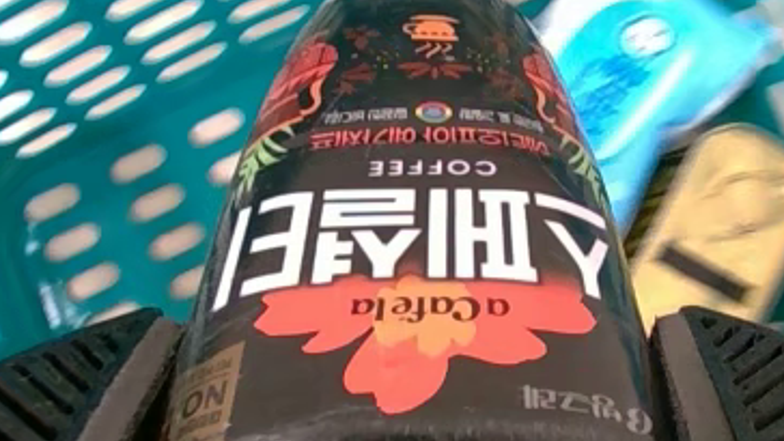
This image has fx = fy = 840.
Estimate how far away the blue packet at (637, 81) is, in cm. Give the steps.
Physical size: about 7.4 cm
Edges: (548, 6), (695, 129)
Size in pixels = sqrt((695 - 548)^2 + (129 - 6)^2) = 192 px
Distance = focal length * physical size / size in pixels = 840 * 7.4 / 192 = 32.4 cm
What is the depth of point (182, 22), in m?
0.280
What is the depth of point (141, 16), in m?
0.264
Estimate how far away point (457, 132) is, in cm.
11.8
